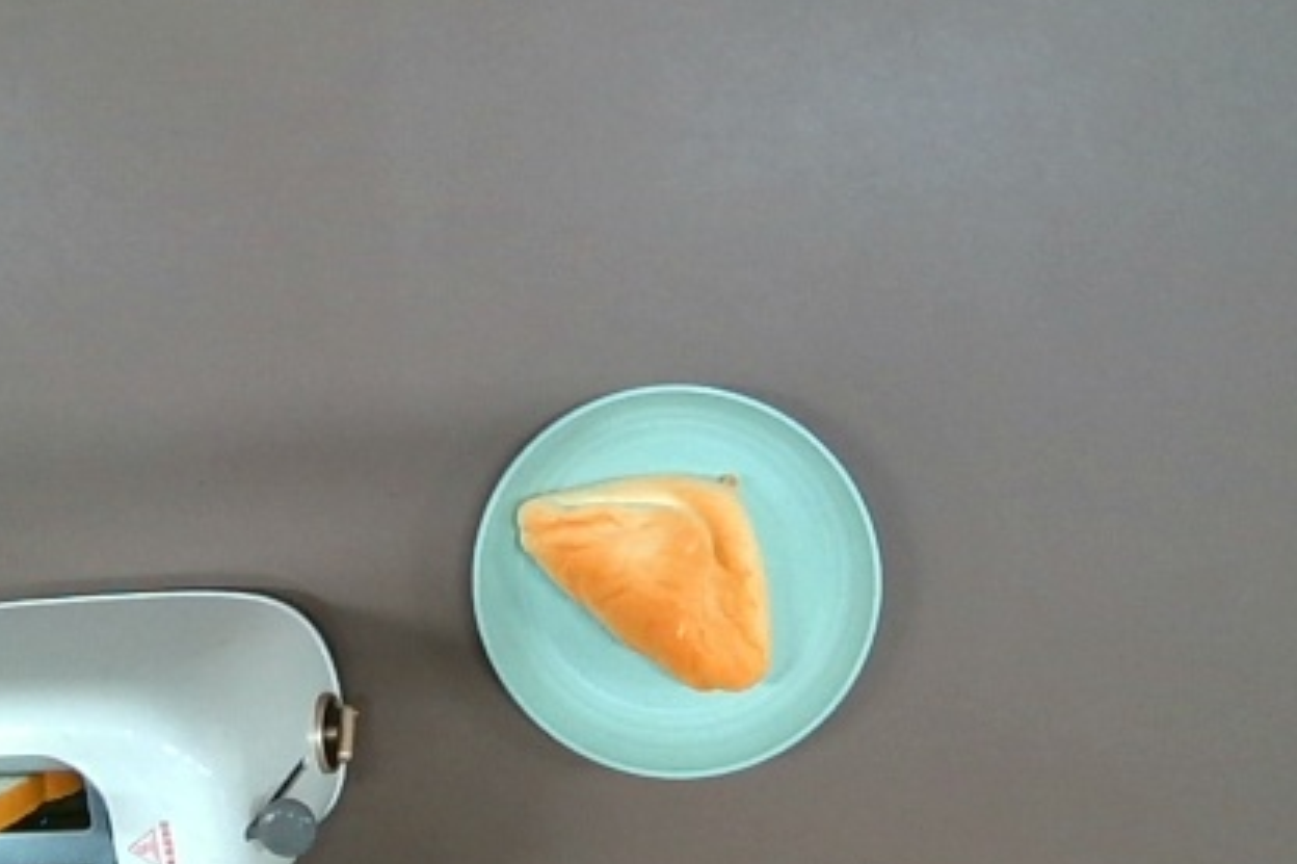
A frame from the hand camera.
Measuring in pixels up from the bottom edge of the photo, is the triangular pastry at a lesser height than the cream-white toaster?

No

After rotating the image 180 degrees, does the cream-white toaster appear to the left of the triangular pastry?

No

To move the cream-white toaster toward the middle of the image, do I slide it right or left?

Right

